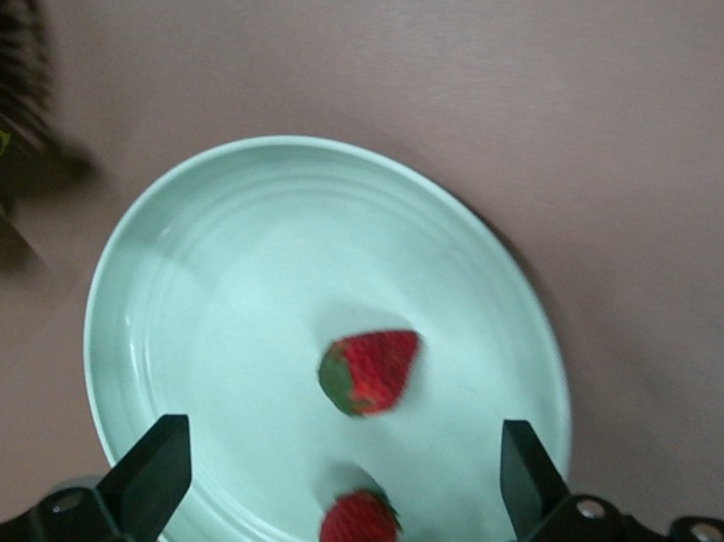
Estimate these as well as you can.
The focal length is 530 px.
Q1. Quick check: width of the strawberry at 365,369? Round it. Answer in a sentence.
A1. A grasp on the strawberry at 365,369 requires a jaw opening of about 0.03 m.

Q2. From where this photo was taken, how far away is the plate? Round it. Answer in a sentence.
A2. The plate sits 0.21 m from the camera.

